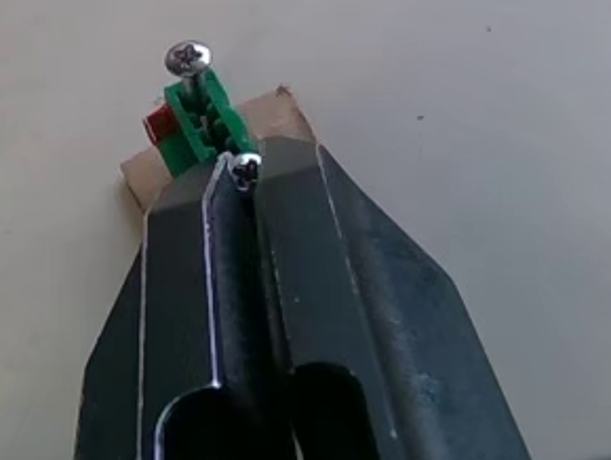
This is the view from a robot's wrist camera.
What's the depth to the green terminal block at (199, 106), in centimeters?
10.8cm.
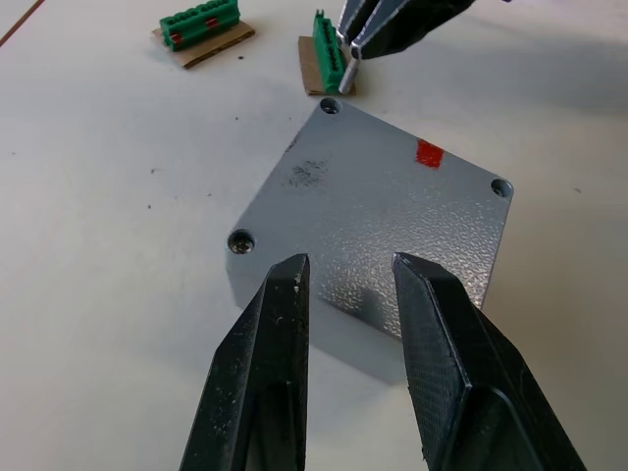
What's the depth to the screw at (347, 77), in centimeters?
19.6cm.
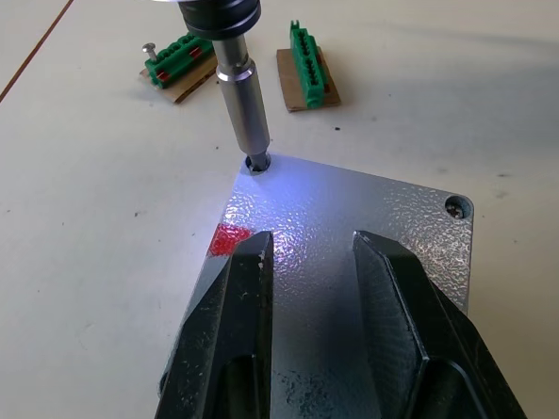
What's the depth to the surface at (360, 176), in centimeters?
11.2cm.
